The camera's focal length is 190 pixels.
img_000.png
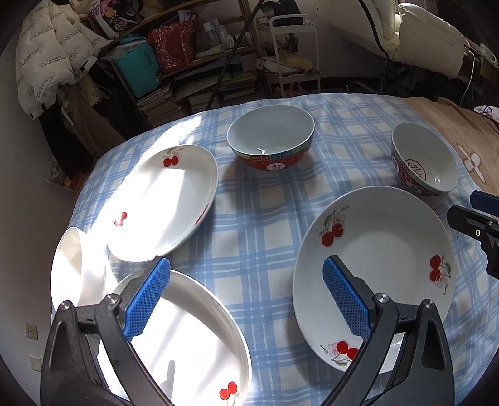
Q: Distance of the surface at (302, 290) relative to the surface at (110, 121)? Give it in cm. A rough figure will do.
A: 113
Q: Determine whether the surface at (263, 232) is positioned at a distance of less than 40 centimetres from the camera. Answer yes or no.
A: yes
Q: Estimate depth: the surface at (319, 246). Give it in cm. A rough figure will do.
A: 18
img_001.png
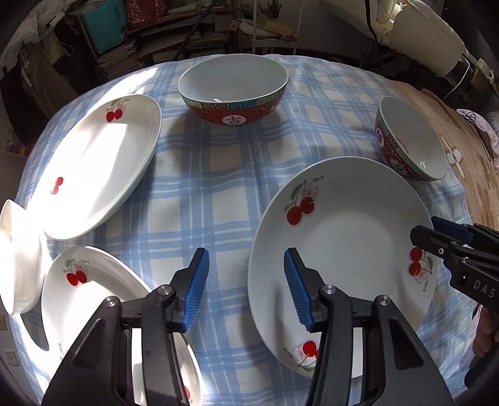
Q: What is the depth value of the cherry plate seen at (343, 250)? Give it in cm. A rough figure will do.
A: 15
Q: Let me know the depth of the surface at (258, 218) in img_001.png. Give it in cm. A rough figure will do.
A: 15
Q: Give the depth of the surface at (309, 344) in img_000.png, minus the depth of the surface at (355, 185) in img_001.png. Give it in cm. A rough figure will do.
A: -3
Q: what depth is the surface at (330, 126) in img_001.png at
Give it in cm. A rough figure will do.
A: 20
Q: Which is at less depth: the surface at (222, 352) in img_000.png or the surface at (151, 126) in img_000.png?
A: surface at (222, 352) in img_000.png
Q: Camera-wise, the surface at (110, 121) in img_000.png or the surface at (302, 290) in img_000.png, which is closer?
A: surface at (302, 290) in img_000.png
